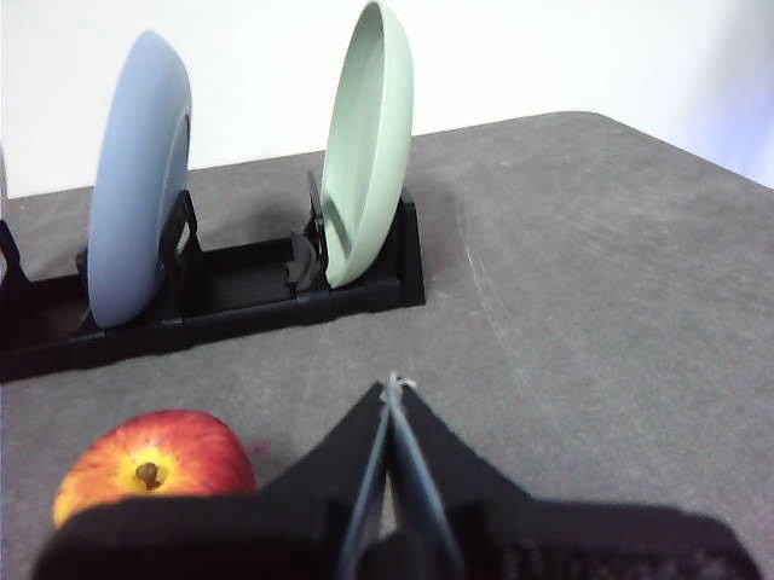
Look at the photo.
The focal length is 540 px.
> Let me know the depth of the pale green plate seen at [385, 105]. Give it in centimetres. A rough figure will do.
Approx. 30 centimetres.
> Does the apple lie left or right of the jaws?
Left.
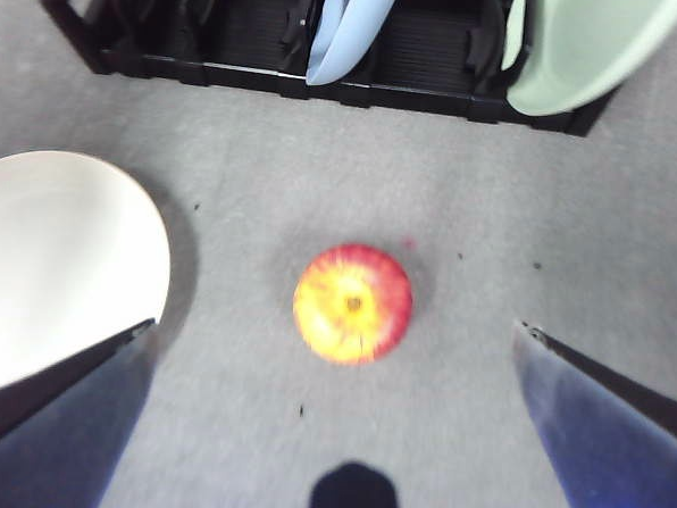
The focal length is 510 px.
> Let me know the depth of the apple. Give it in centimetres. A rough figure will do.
Approx. 29 centimetres.
